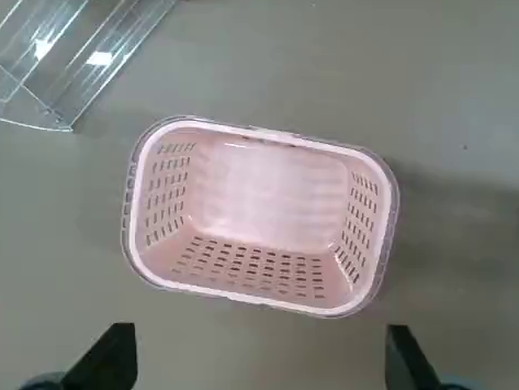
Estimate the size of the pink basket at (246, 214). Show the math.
Physical span ≈ 29.9 cm
Edge pixels: (126, 192), (391, 240)
Span in pixels = sqrt((391 - 126)^2 + (240 - 192)^2) = 269 px
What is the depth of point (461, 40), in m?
0.607
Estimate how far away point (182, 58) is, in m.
0.616
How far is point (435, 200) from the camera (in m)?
0.645
